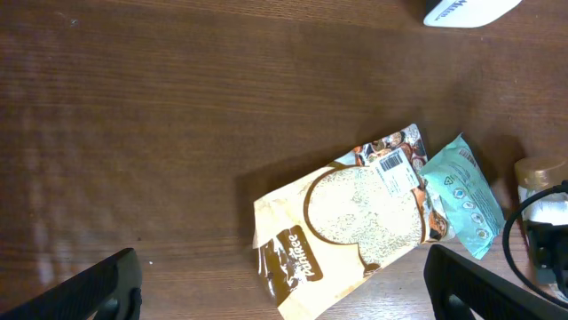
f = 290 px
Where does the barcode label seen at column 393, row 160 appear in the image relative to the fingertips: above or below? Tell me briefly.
In the image, the barcode label seen at column 393, row 160 is above the fingertips.
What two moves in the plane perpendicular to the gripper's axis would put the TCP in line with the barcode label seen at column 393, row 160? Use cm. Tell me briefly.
You'd move 12.5 centimeters to the right and 7.4 centimeters down.
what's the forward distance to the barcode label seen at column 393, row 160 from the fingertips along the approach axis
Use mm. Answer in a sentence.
To be level with the barcode label seen at column 393, row 160, the gripper must still advance 228 millimeters.
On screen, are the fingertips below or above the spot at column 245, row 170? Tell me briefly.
In the picture, the fingertips are below the spot at column 245, row 170.
